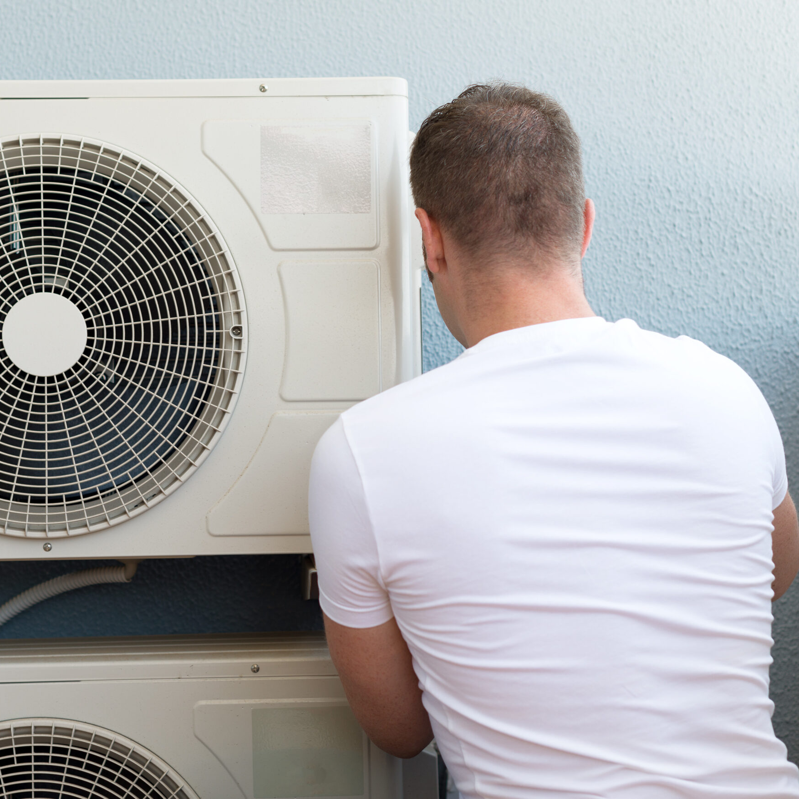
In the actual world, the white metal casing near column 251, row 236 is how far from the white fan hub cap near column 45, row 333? approx. 26.0 centimeters
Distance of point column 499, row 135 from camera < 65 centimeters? no
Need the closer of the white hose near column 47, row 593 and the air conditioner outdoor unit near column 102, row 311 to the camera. the air conditioner outdoor unit
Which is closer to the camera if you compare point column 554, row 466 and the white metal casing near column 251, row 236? point column 554, row 466
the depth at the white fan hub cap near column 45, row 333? approx. 106.8 centimeters
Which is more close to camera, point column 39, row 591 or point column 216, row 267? point column 216, row 267
